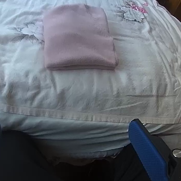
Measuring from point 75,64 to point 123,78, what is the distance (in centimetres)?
15.6

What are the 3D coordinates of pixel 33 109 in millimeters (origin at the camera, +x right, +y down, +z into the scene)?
(-144, 51, 382)

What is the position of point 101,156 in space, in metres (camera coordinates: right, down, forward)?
(0.049, 0.247, 0.557)

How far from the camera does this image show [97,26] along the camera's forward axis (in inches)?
19.30

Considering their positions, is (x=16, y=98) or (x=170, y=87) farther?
(x=170, y=87)

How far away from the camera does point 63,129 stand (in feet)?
1.37

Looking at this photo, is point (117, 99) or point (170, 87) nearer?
point (117, 99)

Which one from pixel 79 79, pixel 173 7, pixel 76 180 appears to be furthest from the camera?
pixel 173 7

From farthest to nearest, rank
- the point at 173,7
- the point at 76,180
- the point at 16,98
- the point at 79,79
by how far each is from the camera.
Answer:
the point at 173,7 > the point at 76,180 > the point at 79,79 > the point at 16,98

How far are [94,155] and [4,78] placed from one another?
1.297 feet

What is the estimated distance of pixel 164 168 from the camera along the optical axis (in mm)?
71

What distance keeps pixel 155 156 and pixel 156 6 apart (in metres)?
1.15

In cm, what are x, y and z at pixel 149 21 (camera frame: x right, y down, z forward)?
(32.5, -34.9, 73.6)

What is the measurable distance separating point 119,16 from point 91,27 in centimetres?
27.5

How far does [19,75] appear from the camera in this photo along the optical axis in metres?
0.38

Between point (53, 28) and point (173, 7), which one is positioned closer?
point (53, 28)

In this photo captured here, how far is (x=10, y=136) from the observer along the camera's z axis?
370mm

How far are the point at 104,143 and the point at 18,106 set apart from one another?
0.963 feet

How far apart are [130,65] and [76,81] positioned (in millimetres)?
202

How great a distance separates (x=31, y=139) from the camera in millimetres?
413

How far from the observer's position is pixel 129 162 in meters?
0.46

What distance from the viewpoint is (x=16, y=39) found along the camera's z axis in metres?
0.43

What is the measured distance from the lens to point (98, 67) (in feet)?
1.50
